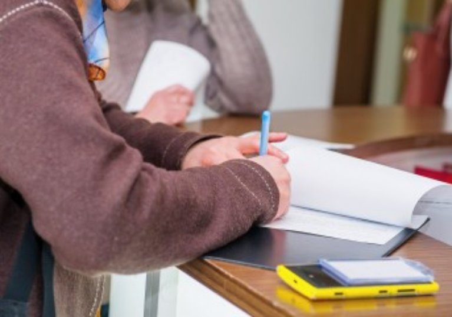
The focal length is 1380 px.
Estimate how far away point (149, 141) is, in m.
1.67
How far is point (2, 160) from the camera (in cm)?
127.7
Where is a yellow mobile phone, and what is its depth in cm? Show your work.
Location: (337, 290)
Edges: (281, 278), (436, 291)
Apparent span = sqrt((436 - 281)^2 + (291 - 278)^2) = 156 px
Real span: about 14.8 cm
Depth = focal length * real span / apparent span = 1380 * 14.8 / 156 = 130.9 cm
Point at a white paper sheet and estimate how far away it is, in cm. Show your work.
Location: (339, 226)
Edges: (264, 226), (417, 228)
Apparent span = sqrt((417 - 264)^2 + (228 - 226)^2) = 153 px
Real span: about 16.8 cm
Depth = focal length * real span / apparent span = 1380 * 16.8 / 153 = 151.5 cm
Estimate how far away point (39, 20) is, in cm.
129.3
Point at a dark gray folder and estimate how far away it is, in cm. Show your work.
Location: (299, 248)
Edges: (205, 257), (426, 221)
Apparent span = sqrt((426 - 205)^2 + (257 - 221)^2) = 224 px
Real span: about 23.0 cm
Depth = focal length * real span / apparent span = 1380 * 23.0 / 224 = 141.7 cm
